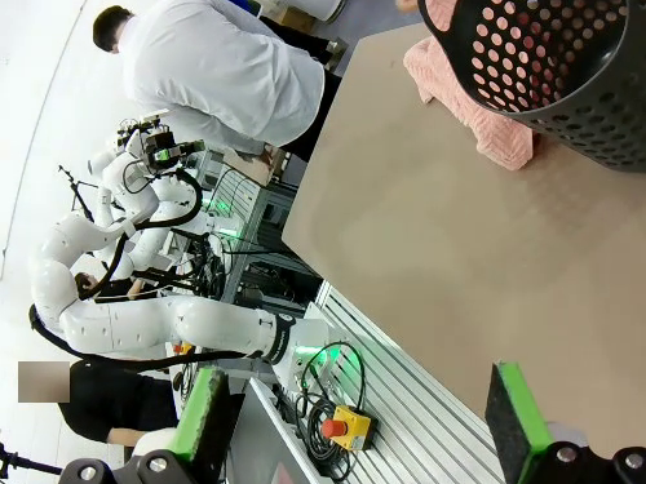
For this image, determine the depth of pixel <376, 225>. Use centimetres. Roughly 87.2cm from the viewpoint.
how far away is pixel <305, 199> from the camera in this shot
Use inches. 47.2in.
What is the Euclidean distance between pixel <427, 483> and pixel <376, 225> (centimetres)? Estimated: 48.7cm.
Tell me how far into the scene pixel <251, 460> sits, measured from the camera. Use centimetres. Depth: 137.1cm.
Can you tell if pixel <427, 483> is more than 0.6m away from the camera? Yep
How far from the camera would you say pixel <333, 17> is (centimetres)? That's 418.4cm.
